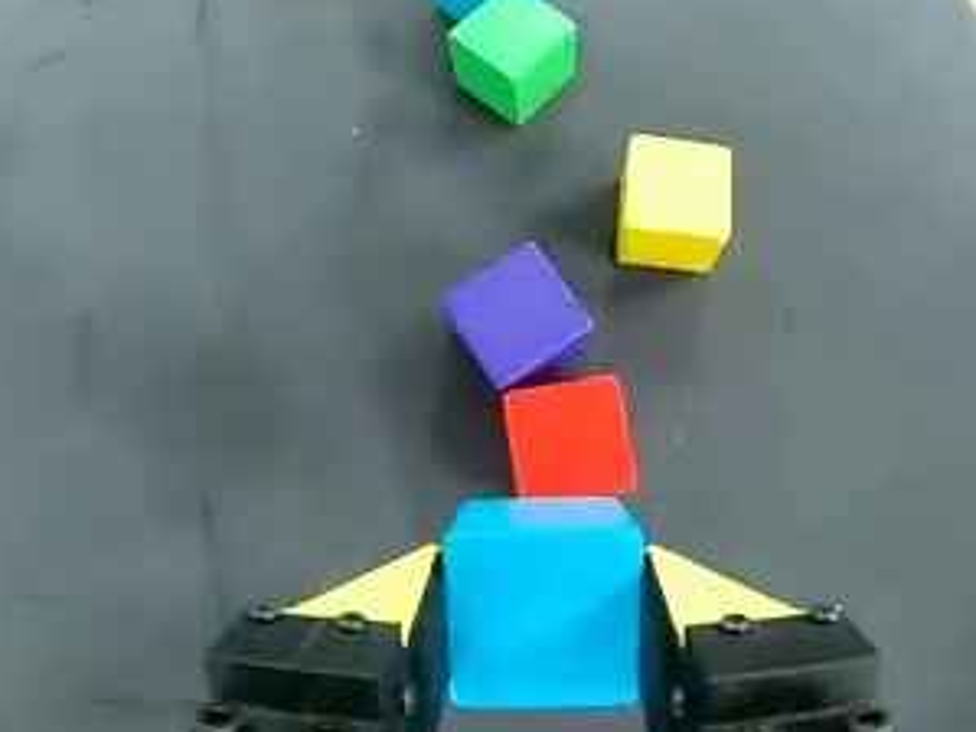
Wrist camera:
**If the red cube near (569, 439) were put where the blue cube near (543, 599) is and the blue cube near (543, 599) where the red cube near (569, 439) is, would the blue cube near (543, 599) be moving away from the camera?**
yes

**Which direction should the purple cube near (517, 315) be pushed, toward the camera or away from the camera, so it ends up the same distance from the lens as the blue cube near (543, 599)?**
toward the camera

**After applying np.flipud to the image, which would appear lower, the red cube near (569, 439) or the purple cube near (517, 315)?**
the purple cube

